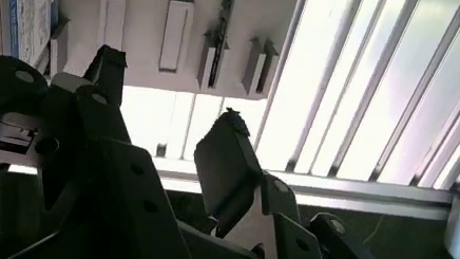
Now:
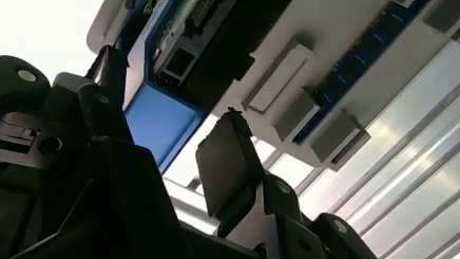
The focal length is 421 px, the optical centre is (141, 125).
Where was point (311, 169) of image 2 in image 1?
[260, 103]
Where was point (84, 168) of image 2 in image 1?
on the gripper
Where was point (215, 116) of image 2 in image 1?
[145, 87]
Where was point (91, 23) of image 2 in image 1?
hidden
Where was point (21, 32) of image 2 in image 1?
out of view
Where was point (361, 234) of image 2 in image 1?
[347, 147]
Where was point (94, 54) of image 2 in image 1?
hidden
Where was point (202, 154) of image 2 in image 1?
on the gripper
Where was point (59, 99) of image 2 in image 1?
on the gripper
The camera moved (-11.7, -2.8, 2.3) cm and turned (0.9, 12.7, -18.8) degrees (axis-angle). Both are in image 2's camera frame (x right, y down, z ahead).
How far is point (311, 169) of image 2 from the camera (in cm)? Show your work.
In image 1: (260, 103)
Lens distortion: small
With the camera's turn undone = (260, 103) rotated by (-0.9, -12.7, 18.8) degrees = (165, 133)
Disparity in x = 165 - 311 = -146 px
Pixels from centre = 165 - 141 = 24 px
Depth = (focal length × move right - pixels from centre × move ahead) / disparity = (421 × (-11.7) - 24 × 2.3) / (-146) = (-4925.7 - 55.2) / (-146) = -4980.9 / (-146) = 34.1 cm
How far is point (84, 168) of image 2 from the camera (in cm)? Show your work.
In image 1: it moves with the camera, so can't triangulate
Estimated depth ≈ 9.5 cm
